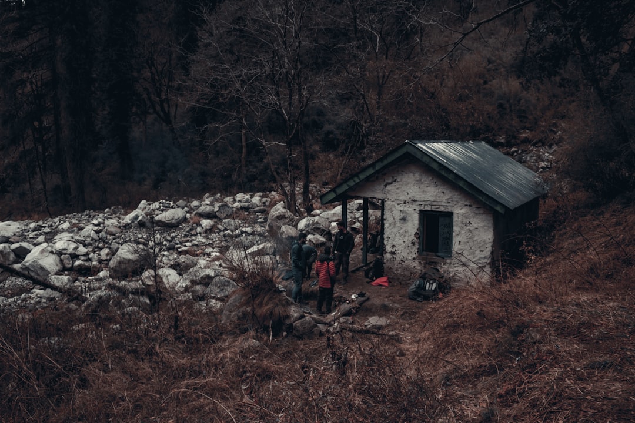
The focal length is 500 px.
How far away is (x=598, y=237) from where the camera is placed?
12383mm

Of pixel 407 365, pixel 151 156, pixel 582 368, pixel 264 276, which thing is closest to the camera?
pixel 582 368

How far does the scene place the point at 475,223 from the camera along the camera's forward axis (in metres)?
11.7

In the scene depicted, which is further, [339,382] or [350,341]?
[350,341]

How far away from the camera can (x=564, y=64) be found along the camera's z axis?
17.4 metres

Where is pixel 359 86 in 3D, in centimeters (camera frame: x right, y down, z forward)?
(206, -616, 2453)

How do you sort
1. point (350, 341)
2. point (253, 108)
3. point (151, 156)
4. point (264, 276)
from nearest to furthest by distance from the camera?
1. point (350, 341)
2. point (264, 276)
3. point (253, 108)
4. point (151, 156)

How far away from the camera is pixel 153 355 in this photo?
8.09 meters

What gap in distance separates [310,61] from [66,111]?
12528 millimetres

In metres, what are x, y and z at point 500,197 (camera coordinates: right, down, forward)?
(4.19, -0.33, 11.44)

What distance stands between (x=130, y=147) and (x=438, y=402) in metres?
27.1

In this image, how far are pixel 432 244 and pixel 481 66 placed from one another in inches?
685

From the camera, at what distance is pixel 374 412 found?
5711 millimetres

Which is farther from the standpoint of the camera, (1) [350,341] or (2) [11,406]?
(1) [350,341]

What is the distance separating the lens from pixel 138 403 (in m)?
6.88

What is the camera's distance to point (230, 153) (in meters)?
29.0

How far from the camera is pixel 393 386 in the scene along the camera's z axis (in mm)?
6051

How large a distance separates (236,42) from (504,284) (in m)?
19.8

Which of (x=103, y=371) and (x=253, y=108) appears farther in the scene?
(x=253, y=108)

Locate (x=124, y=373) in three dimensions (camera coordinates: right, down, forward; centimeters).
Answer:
(-294, 246, 759)

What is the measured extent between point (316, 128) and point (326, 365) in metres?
22.9

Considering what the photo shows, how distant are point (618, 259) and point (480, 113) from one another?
16900mm

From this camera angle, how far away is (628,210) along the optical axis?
13625 millimetres
